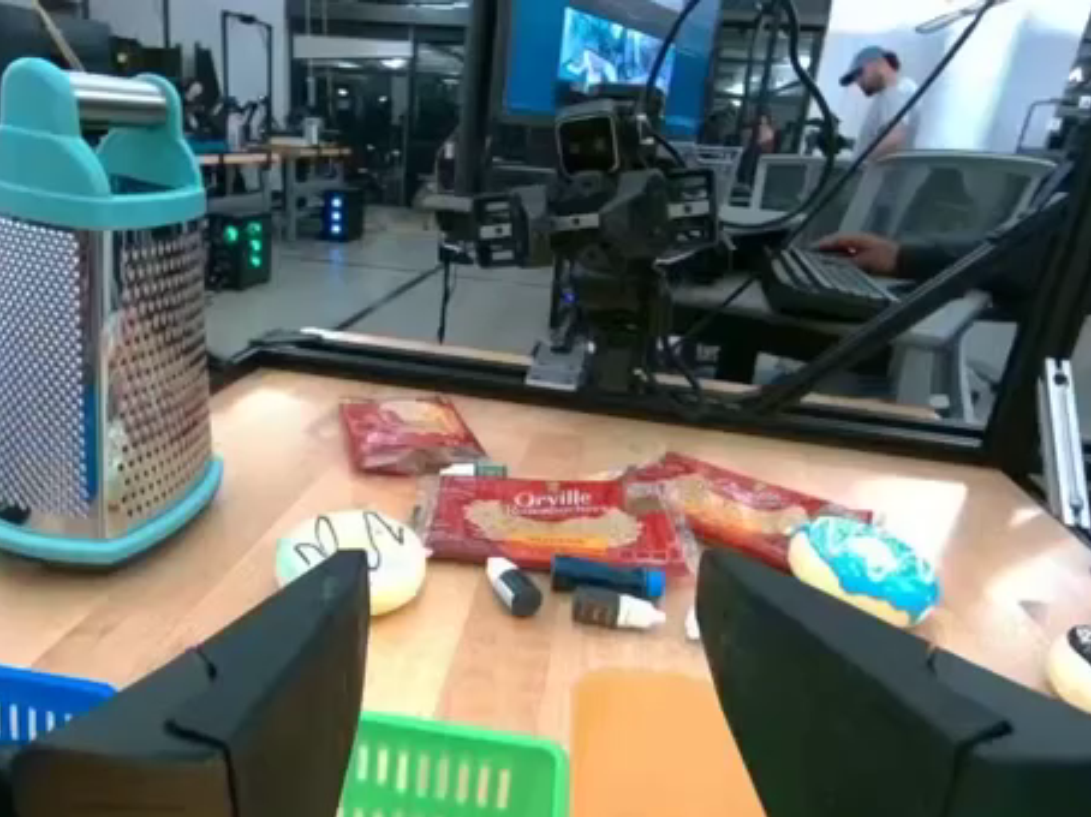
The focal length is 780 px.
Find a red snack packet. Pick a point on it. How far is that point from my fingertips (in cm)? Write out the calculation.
Where the fingertips would meet: pixel (532, 576), depth: about 11.0 cm
Red snack packet: pixel (527, 520), depth: about 51.0 cm
Ahead = object depth - fingertip depth = 51.0 - 11.0 = 40.0 cm
Right of the fingertips: about 3.4 cm
Down from the fingertips: about 3.3 cm
Total distance = sqrt(ahead^2 + right^2 + down^2) = sqrt(40.0^2 + 3.4^2 + 3.3^2) = 40.3 cm
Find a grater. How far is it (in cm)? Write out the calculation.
Pixel: (94, 464)
Edge pixels: (80, 564), (114, 77)
Apparent size = sqrt((114 - 80)^2 + (564 - 77)^2) = 488 px
True size: about 25.4 cm
Depth = focal length * true size / apparent size = 780 * 25.4 / 488 = 40.6 cm
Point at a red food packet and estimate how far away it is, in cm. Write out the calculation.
Pixel: (409, 433)
Edge pixels: (346, 438), (473, 432)
Apparent size = sqrt((473 - 346)^2 + (438 - 432)^2) = 127 px
True size: about 10.7 cm
Depth = focal length * true size / apparent size = 780 * 10.7 / 127 = 65.7 cm
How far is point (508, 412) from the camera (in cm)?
74.6
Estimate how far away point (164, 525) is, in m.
0.450
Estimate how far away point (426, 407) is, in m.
0.706
